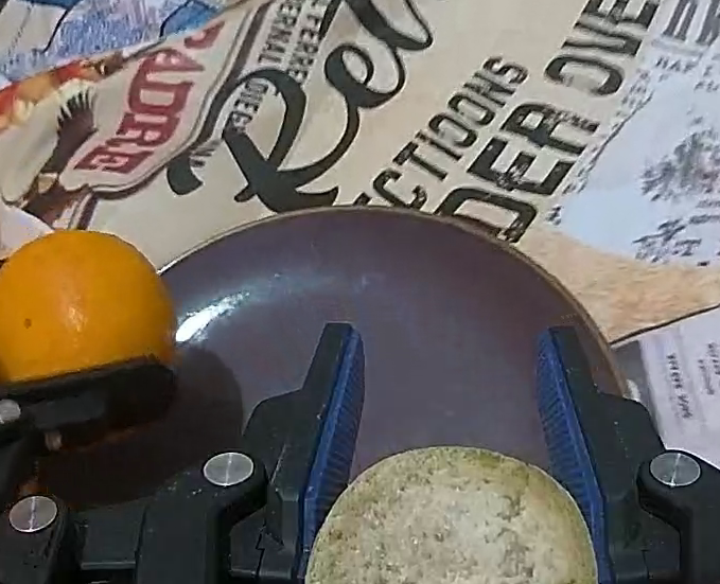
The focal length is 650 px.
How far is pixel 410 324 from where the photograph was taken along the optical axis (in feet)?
0.736

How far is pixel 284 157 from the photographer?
0.300 meters

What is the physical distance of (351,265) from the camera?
0.239 m

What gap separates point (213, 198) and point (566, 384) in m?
0.218

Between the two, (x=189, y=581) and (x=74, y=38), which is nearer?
(x=189, y=581)

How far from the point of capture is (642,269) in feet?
0.738

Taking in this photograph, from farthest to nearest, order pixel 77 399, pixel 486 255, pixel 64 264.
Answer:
pixel 486 255
pixel 64 264
pixel 77 399

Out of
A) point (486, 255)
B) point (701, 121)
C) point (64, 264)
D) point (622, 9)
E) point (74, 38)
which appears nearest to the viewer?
point (64, 264)

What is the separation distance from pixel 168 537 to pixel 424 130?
0.251 meters

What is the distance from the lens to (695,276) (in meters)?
0.210

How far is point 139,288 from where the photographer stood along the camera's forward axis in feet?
0.580

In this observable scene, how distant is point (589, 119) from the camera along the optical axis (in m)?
0.293

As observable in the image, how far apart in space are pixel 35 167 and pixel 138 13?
566mm

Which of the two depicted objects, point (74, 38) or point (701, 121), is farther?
point (74, 38)

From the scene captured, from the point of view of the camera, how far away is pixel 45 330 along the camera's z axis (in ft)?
0.527

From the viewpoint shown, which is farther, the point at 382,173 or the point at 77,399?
the point at 382,173

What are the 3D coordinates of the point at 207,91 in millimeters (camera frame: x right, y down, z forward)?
(-84, -105, 336)

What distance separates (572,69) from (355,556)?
0.995 feet

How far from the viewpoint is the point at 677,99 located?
0.285 metres

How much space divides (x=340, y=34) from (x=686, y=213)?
22.0 centimetres

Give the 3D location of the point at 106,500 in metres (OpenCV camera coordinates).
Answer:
(-0.087, 0.073, 0.205)

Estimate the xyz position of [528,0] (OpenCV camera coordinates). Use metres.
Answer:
(0.098, -0.172, 0.352)
